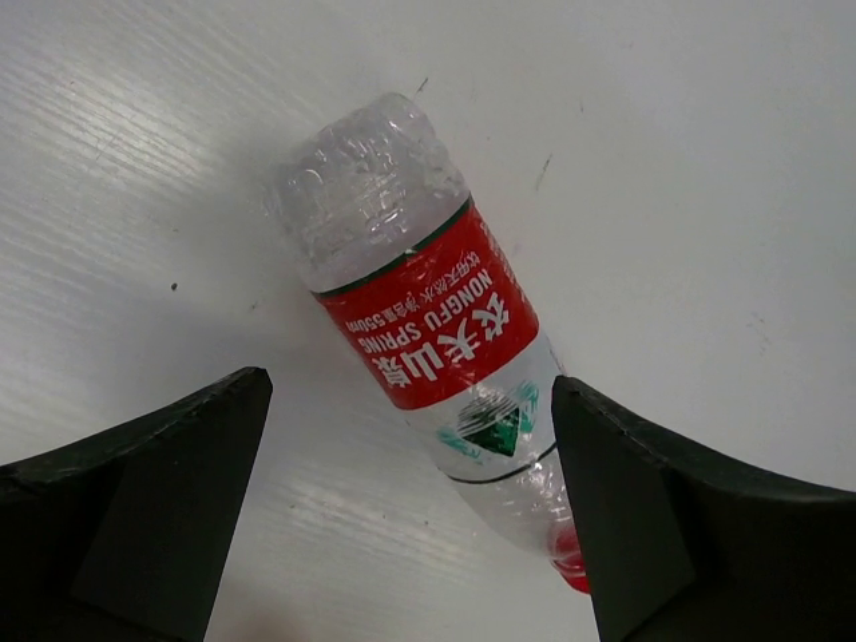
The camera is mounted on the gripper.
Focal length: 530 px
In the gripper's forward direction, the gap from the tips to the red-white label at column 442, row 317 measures 19mm.
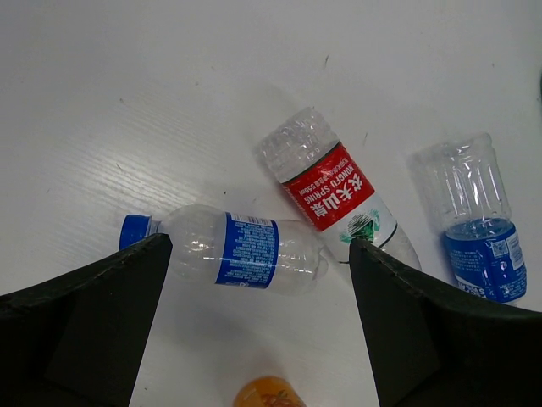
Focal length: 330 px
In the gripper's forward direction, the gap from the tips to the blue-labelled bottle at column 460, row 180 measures 150mm.
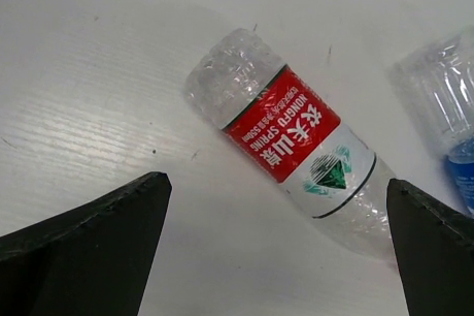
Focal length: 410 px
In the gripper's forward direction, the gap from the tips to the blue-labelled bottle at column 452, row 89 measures 154mm.
